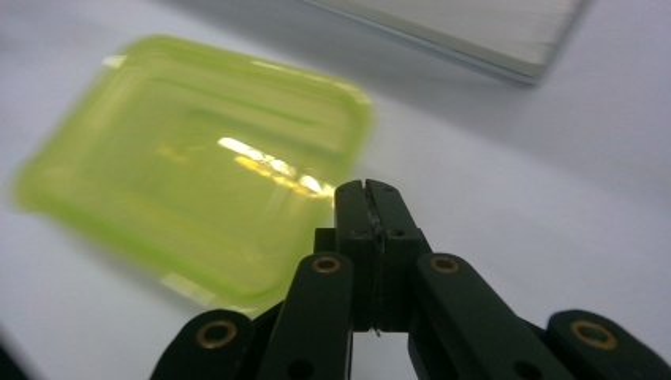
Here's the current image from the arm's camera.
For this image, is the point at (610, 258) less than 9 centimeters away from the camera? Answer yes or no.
No.
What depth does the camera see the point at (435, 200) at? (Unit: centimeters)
I'd estimate 18.4 centimeters.
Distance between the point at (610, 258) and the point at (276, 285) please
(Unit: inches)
Around 6.4 inches.
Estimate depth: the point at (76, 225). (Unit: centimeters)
Maybe 20.9 centimeters.
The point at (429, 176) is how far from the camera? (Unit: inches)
7.5 inches from the camera.
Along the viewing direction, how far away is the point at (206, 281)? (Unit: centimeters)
Depth: 18.5 centimeters.
